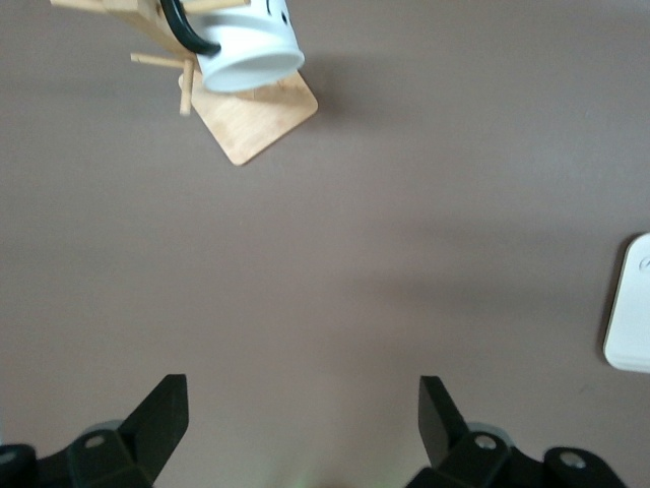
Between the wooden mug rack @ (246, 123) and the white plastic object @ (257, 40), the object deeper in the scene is the wooden mug rack.
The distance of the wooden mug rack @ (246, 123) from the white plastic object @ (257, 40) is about 300 mm.
